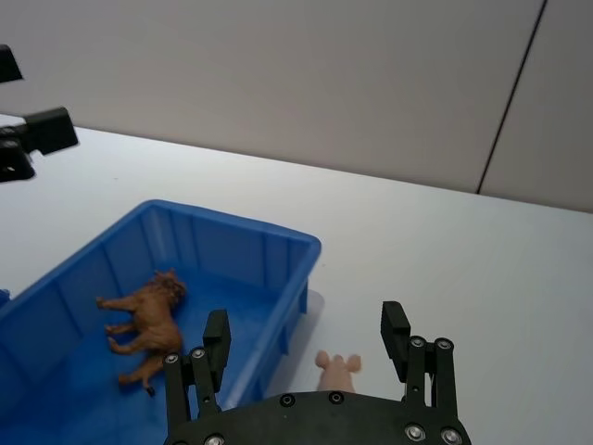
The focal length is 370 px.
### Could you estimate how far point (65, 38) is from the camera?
57.8 cm.

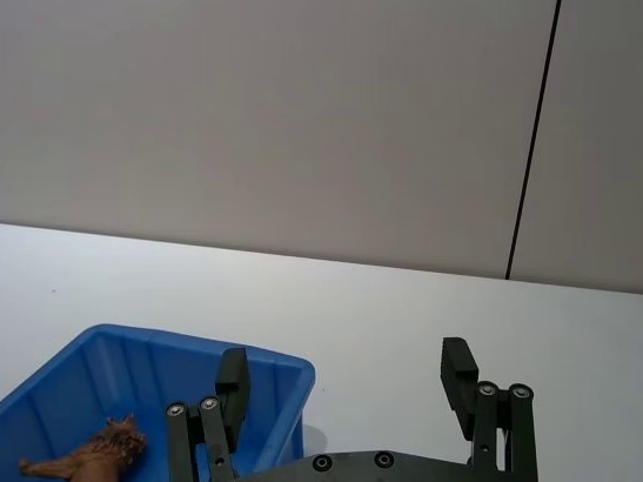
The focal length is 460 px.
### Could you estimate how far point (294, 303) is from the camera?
49.9 cm.

